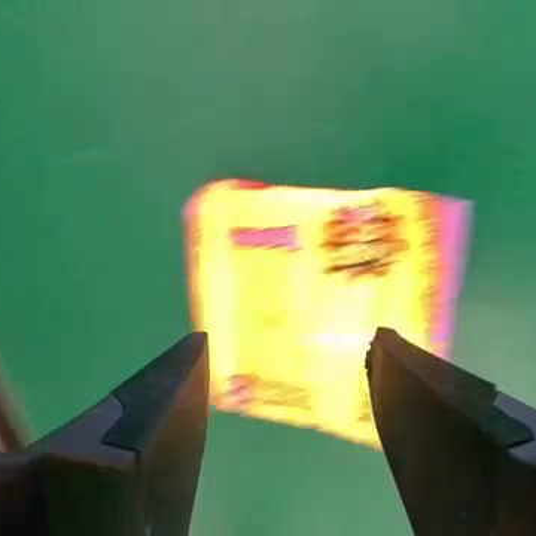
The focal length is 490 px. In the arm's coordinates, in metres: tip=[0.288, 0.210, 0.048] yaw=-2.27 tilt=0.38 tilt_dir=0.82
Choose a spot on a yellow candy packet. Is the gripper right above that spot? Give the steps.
Yellow candy packet: at (320, 265)
Spot straight below the gripper: (333, 291)
Offset right in the picture ≈ -0.004 m
Offset up in the picture ≈ 0.008 m
Picture right, in the arm's axes = (cos(yaw), sin(yaw)) = (cos(-2.27), sin(-2.27)) = (-0.644, -0.765)
Picture up, in the arm's axes = (-sin(yaw), cos(yaw)) = (0.765, -0.644)
Move = offset right × picture right + offset up × picture up = -0.004 × (-0.644, -0.765) + 0.008 × (0.765, -0.644) = (0.009, -0.002) m
Target = tip + move = (0.288, 0.210) + (0.009, -0.002) = (0.297, 0.208) m
Length of the move = √(0.009² + (-0.002)²) = 0.009 m
Lined up (within 0.02 m)? 0.009 < 0.02, so yes
